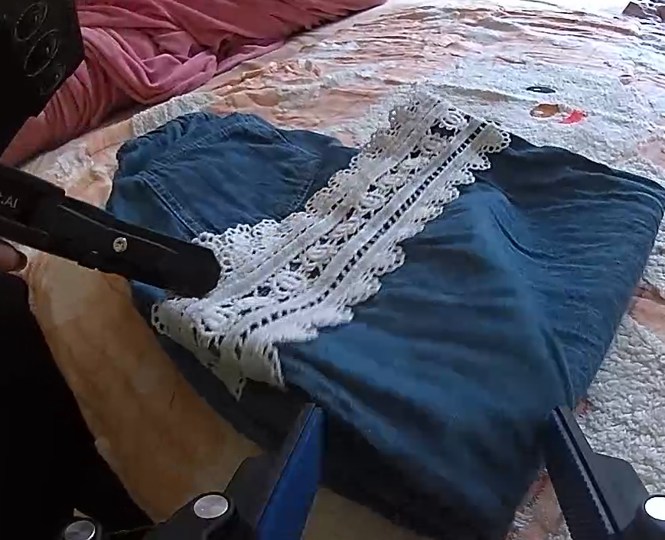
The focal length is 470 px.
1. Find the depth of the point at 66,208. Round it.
14 cm
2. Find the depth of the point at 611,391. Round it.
14 cm
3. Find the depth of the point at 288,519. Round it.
8 cm
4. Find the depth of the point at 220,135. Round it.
31 cm
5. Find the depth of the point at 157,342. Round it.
23 cm
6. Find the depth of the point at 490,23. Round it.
66 cm
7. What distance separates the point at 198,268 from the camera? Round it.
18 cm
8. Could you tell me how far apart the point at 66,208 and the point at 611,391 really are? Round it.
20 cm
